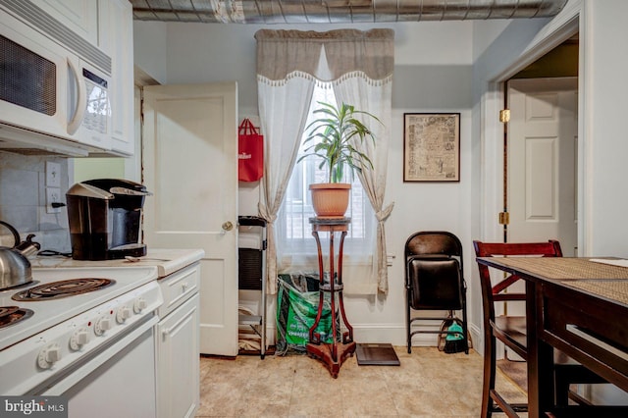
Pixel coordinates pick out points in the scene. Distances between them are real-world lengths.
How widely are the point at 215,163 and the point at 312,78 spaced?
105 centimetres

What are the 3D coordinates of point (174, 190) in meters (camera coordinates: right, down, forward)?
(-1.12, -0.14, 2.52)

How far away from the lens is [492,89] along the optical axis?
8.04 feet

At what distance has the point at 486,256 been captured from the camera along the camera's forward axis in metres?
1.65

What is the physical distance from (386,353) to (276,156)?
71.0 inches

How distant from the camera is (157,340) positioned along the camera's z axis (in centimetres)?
126

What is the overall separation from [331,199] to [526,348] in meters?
1.40

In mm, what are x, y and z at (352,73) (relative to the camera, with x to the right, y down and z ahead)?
(320, -1121, 2604)

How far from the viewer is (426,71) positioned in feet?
8.79

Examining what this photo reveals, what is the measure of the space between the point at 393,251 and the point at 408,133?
1007mm

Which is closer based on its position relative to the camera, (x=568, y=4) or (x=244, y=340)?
(x=568, y=4)

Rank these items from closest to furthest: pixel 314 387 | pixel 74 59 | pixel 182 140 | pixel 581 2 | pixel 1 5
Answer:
pixel 1 5 < pixel 74 59 < pixel 581 2 < pixel 314 387 < pixel 182 140

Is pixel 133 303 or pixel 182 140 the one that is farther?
pixel 182 140

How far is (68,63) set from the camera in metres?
1.22

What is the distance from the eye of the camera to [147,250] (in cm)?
176

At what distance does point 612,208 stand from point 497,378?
138 cm

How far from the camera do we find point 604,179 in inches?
57.6

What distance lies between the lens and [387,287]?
2.62m

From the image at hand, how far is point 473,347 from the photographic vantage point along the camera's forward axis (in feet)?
8.52

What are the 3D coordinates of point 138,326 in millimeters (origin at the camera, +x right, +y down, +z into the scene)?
(-619, 415, 1116)

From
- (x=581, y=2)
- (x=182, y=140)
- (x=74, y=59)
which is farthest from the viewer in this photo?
(x=182, y=140)

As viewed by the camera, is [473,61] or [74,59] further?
[473,61]

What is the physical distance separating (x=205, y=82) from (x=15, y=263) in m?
2.07
